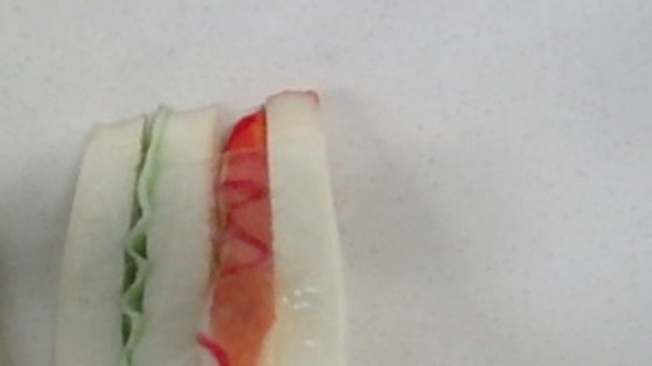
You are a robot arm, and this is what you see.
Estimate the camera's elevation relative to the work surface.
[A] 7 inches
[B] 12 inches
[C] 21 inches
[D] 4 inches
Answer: A
